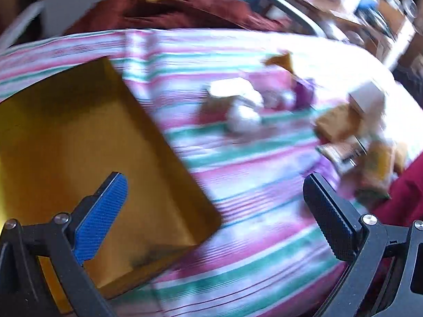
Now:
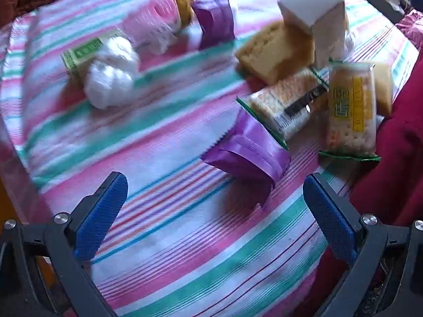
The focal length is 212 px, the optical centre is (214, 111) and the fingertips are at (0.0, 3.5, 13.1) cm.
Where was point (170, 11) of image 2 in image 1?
[286, 81]
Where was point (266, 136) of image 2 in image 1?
[332, 170]
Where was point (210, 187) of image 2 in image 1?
[297, 194]
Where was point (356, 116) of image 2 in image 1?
[380, 170]
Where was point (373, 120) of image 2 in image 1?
[390, 173]
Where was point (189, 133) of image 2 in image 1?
[287, 161]
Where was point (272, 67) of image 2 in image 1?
[336, 132]
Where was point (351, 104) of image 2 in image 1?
[378, 163]
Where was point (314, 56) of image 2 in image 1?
[361, 130]
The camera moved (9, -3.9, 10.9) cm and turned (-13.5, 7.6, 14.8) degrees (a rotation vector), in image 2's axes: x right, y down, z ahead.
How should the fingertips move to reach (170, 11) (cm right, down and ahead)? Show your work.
Same point in image 1: (286, 81)
Lens distortion: too large to triangulate
Depth by eye ≈ 19.4 cm
Right of the camera ≈ -4.4 cm
Down from the camera ≈ -10.1 cm
From the fingertips = (right, down, depth) - fingertips = (-4.4, -10.1, 19.4) - (0.0, 3.5, 13.1) = (-4.4, -13.6, 6.3) cm
Between the fingers? no
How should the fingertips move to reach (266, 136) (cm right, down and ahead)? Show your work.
Same point in image 1: (332, 170)
Lens distortion: too large to triangulate
Depth by eye ≈ 15.9 cm
Right of the camera ≈ 4.0 cm
Down from the camera ≈ 2.0 cm
From the fingertips = (right, down, depth) - fingertips = (4.0, 2.0, 15.9) - (0.0, 3.5, 13.1) = (4.0, -1.5, 2.8) cm
Between the fingers? no
